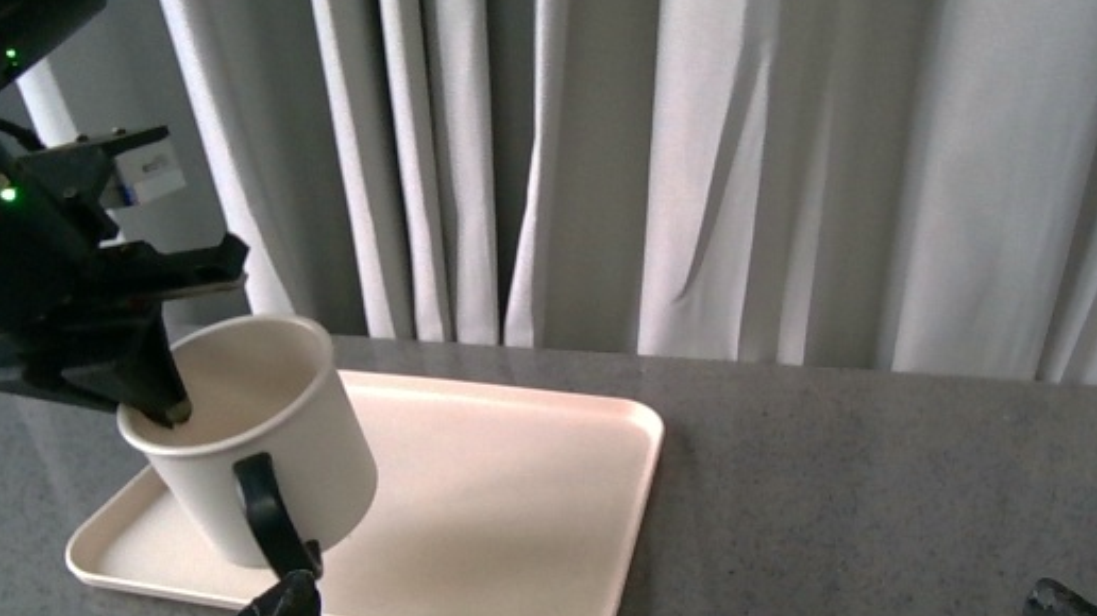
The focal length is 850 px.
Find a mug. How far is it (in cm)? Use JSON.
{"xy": [268, 466], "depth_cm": 33.8}
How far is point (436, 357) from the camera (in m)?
0.657
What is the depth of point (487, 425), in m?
0.571
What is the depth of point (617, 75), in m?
0.548
